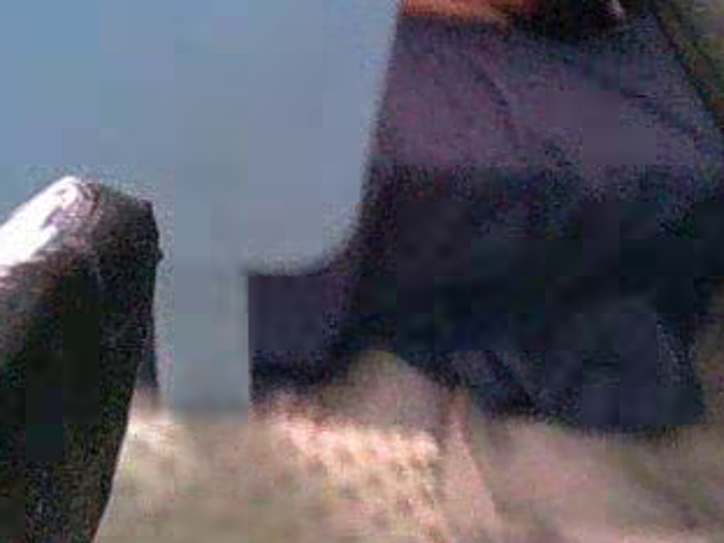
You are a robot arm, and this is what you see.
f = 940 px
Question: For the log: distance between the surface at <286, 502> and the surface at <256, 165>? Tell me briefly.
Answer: roughly 15.2 cm

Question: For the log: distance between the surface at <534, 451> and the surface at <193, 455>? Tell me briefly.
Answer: roughly 55.7 cm

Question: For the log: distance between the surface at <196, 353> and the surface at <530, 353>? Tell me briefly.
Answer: roughly 55.0 cm

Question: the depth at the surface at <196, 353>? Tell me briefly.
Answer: Roughly 49.9 cm.

